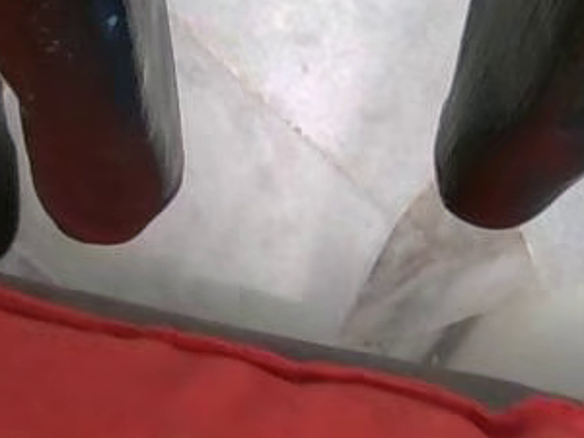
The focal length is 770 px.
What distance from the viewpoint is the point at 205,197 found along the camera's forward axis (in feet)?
2.065

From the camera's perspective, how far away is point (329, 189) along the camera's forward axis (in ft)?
2.156

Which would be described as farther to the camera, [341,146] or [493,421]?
[341,146]

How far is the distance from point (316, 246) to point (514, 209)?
55.5cm

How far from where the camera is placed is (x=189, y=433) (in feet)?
0.484

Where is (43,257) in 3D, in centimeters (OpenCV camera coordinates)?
(-19.7, 3.1, 59.8)

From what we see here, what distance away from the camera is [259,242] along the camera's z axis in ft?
2.107

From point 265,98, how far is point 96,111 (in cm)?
57.9

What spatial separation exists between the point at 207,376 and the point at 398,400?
0.049m

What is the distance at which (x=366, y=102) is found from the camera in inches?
26.13

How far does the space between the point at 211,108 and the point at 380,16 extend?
0.557ft

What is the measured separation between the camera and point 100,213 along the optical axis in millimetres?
90

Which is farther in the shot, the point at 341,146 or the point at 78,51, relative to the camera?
the point at 341,146

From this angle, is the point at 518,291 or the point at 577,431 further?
the point at 518,291

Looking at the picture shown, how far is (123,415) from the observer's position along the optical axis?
14.6 centimetres

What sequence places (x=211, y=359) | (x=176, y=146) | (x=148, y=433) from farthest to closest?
(x=211, y=359)
(x=148, y=433)
(x=176, y=146)

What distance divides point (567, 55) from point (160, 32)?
0.129 ft

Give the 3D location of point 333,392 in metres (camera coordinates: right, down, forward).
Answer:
(0.009, 0.040, 0.178)

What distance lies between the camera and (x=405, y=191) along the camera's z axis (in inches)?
26.60

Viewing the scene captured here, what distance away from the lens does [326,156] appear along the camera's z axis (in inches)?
25.81

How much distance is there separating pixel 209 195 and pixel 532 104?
0.562m

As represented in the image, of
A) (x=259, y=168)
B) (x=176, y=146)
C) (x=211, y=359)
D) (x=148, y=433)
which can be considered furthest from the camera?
(x=259, y=168)

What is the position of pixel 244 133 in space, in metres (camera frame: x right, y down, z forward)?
(-0.040, -0.071, 0.637)
